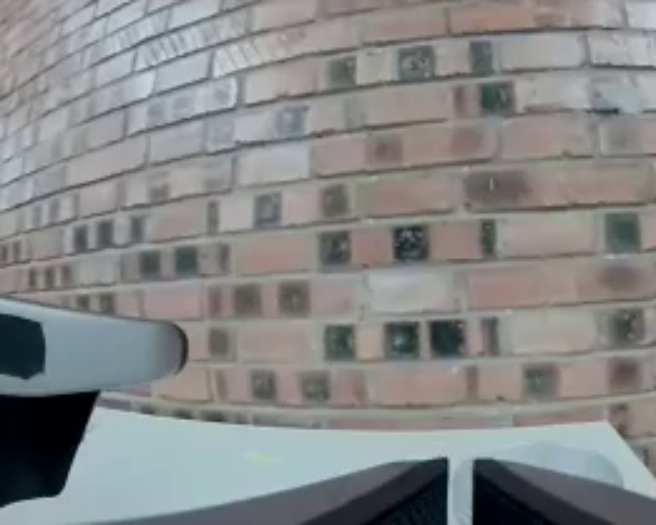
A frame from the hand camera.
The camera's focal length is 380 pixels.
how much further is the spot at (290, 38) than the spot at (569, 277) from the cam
15.3 cm

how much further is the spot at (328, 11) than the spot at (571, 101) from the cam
13.1 cm

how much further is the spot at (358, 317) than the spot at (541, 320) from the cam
8.7 cm

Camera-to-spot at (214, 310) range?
54.3 cm

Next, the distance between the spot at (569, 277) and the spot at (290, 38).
48.7 cm

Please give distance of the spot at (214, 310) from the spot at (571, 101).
53.0 cm

